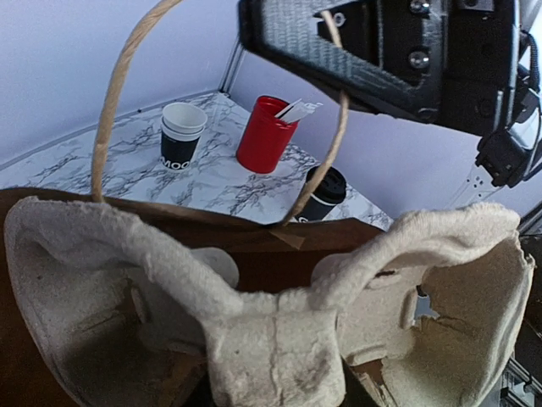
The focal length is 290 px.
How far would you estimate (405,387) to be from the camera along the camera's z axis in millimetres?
97

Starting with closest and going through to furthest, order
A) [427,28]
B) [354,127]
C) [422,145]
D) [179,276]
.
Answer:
[179,276] < [427,28] < [422,145] < [354,127]

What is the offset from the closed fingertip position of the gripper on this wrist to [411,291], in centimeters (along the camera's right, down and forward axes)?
(5.1, -2.2, 0.6)

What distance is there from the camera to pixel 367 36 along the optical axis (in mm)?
95

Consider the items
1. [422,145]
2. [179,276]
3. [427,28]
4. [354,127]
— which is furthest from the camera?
[354,127]

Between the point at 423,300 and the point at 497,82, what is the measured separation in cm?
9.2

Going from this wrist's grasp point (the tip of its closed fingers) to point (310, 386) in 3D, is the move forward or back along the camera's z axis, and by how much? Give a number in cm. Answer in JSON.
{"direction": "back", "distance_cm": 4.1}

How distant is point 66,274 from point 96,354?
3.1cm

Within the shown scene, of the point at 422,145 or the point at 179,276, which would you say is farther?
the point at 422,145

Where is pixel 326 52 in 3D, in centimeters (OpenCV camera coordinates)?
(1.4, -4.4, 7.2)

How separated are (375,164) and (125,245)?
2.673ft

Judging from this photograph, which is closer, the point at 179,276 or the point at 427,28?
the point at 179,276

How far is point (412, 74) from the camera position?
9.0 centimetres

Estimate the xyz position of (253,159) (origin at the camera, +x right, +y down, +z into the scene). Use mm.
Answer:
(-52, -113, 650)

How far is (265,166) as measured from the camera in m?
0.665

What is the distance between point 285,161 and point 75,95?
549 mm

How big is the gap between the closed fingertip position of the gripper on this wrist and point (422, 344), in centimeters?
6.3

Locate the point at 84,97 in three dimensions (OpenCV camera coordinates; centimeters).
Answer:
(-43.5, -25.1, 51.4)

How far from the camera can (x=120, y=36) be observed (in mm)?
484

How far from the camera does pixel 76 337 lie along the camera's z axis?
7.1cm

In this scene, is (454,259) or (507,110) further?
(507,110)

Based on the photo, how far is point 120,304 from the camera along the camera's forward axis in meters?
0.083

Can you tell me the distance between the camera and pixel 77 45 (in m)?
0.412

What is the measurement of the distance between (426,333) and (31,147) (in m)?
0.720

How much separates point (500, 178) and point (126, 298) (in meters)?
0.497

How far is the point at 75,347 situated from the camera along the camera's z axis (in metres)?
0.070

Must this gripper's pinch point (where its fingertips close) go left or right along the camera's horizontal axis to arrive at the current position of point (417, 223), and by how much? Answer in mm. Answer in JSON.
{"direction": "right", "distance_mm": 27}
